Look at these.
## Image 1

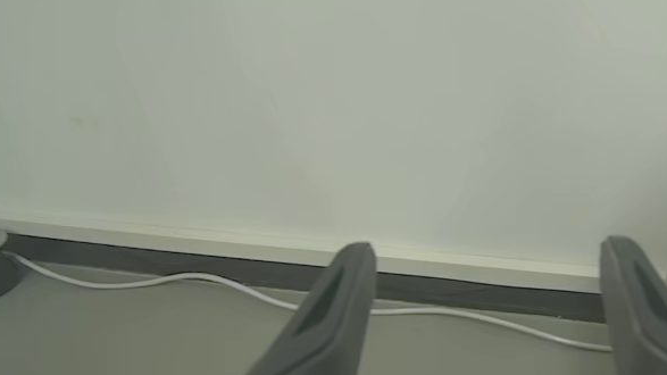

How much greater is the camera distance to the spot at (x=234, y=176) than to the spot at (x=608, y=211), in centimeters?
15.1

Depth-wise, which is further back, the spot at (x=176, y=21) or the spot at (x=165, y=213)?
spot at (x=165, y=213)

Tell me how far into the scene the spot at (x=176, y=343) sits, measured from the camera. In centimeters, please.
67.2

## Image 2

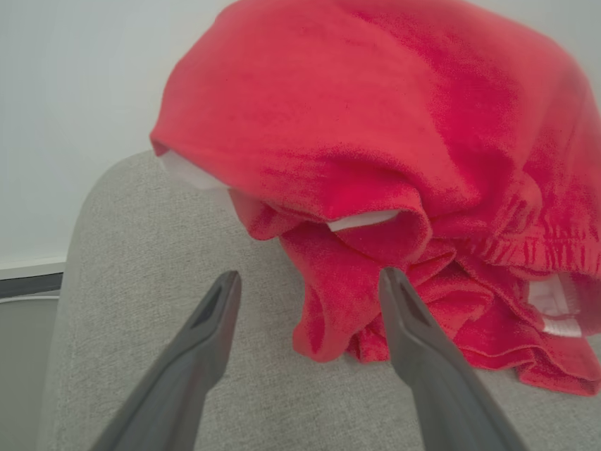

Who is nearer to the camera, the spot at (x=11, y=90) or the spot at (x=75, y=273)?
spot at (x=75, y=273)

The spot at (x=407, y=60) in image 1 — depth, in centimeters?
46.7

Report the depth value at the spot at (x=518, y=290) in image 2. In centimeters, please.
15.3

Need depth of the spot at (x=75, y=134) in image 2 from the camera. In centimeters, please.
48.1

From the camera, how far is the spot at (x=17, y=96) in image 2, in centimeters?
42.8

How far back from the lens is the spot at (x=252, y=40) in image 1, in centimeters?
51.4

